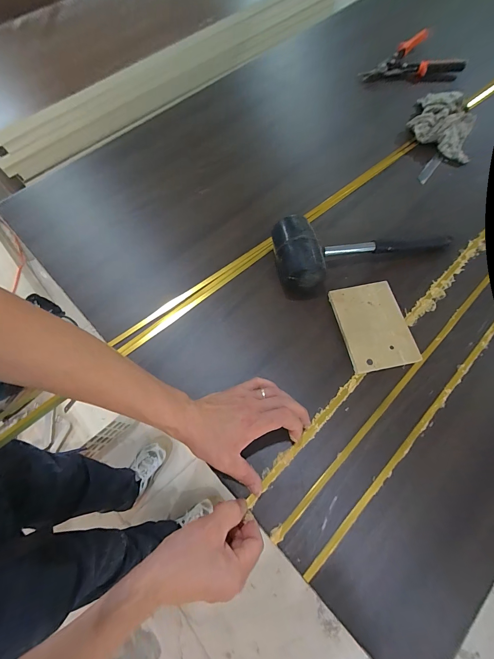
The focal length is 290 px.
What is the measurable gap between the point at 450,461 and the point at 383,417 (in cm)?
9.5

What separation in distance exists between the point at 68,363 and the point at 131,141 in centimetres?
60.4

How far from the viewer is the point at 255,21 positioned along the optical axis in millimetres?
1509

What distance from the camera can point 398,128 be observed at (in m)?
0.649

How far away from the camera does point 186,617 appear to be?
984 millimetres

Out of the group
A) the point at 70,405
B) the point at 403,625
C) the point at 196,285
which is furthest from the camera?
the point at 70,405

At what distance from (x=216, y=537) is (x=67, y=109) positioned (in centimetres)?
169.8

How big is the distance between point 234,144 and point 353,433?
61.4 cm

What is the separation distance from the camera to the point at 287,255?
44.0 cm

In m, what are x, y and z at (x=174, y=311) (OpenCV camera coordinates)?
(-0.119, -0.029, 0.473)

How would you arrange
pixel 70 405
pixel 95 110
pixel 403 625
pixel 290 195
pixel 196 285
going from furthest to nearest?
pixel 95 110, pixel 70 405, pixel 290 195, pixel 196 285, pixel 403 625

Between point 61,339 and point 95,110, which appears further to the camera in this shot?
point 95,110

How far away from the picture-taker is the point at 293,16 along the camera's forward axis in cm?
166.6

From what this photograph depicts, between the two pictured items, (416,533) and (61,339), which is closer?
(61,339)

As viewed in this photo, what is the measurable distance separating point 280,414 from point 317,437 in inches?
3.16

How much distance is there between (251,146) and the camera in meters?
0.617

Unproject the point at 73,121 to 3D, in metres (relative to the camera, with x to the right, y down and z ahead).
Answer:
(-0.760, -0.912, 1.273)

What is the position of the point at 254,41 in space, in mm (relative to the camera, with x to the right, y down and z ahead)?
(39, -1586, 1598)

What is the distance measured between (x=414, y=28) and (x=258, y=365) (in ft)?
3.300

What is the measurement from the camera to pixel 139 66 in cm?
131.1

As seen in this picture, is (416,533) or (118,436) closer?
(416,533)

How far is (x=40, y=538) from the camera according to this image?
1.534ft

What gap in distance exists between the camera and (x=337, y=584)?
326 millimetres
